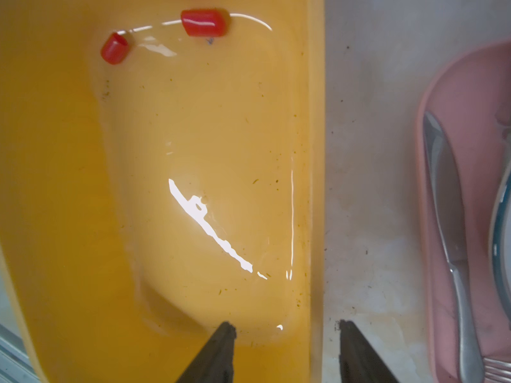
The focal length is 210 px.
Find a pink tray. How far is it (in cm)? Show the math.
Location: (468, 97)
Edge pixels: (480, 48), (483, 355)
Size in the image = sqrt((483 - 480)^2 + (355 - 48)^2) = 307 px
True size ≈ 18.9 cm
Depth = focal length * true size / size in the image = 210 * 18.9 / 307 = 12.9 cm
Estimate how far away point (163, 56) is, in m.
0.138
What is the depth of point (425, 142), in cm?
13.0
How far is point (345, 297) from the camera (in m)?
0.163
